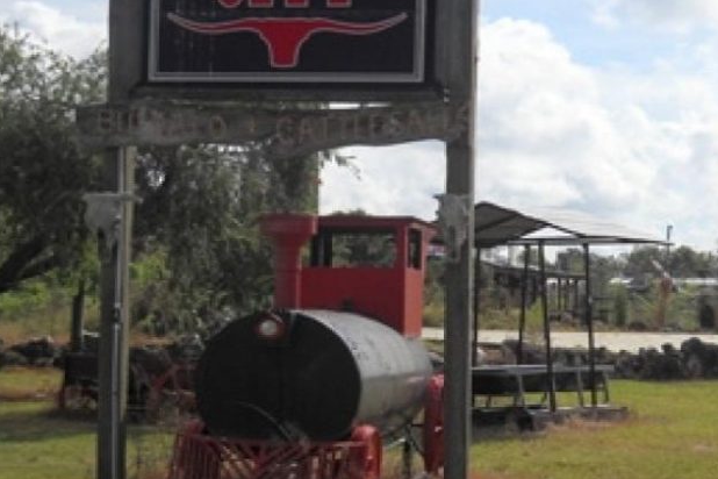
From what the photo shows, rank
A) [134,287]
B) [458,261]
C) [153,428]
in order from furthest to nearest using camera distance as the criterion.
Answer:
[134,287]
[153,428]
[458,261]

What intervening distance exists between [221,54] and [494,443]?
6659 millimetres

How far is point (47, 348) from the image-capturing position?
2946cm

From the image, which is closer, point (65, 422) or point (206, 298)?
point (65, 422)

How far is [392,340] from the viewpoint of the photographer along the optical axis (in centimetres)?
1172

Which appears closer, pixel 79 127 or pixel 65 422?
pixel 79 127

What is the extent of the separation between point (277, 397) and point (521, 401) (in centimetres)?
768

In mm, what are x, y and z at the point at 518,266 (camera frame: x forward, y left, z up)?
(35302, -3833, -655)

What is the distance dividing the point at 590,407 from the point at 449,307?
909 centimetres

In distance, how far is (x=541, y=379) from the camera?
62.9ft

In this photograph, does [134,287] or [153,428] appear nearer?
[153,428]

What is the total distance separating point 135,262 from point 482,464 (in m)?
13.6

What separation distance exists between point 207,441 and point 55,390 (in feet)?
43.3

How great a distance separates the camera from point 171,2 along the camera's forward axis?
11201 mm

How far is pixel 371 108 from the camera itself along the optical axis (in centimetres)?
1085

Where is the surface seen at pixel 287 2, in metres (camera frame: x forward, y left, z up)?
(10.89, 0.53, 1.75)

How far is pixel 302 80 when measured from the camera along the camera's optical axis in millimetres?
10868

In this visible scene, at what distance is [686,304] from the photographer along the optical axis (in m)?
47.0

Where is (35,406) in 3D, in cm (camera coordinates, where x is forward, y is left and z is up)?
(2083, 454, -234)

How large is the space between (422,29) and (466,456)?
3.11 meters

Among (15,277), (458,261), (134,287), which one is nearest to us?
(458,261)

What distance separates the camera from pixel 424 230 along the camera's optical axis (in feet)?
43.8

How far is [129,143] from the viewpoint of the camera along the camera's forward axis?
11.2 m
